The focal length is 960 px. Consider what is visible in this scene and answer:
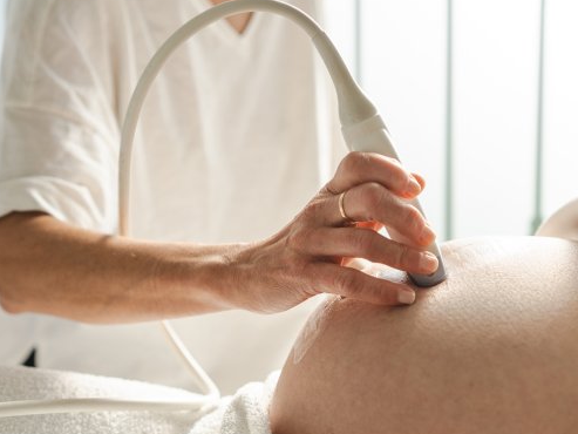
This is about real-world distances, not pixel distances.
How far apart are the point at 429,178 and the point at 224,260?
1041 millimetres

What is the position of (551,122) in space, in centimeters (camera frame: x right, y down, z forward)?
(49, -18, 179)

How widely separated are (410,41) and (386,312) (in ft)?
3.93

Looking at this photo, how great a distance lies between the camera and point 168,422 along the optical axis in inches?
34.1

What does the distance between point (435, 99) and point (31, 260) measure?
103cm

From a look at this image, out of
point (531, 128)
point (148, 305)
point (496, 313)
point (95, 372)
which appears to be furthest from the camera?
point (531, 128)

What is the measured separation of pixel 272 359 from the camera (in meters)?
1.39

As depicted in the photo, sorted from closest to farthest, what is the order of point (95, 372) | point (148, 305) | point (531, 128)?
point (148, 305) → point (95, 372) → point (531, 128)

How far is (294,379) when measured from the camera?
0.79 m

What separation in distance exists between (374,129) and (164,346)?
2.11 ft

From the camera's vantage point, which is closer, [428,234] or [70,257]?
[428,234]

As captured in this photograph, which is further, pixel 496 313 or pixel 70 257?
pixel 70 257

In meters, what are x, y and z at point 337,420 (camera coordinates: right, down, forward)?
(0.04, 0.16, 0.73)

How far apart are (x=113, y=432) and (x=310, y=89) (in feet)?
2.39

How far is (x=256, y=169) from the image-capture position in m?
1.41

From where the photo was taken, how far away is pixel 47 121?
1120mm

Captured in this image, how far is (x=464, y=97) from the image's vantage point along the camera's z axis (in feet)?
6.04

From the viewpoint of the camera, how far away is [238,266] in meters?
0.89

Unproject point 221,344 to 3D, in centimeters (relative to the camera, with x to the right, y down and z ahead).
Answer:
(-10, 18, 137)

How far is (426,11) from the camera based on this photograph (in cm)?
185

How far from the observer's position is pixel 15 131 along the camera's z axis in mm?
1118

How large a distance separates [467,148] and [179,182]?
725 mm

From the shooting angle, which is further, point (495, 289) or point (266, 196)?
point (266, 196)
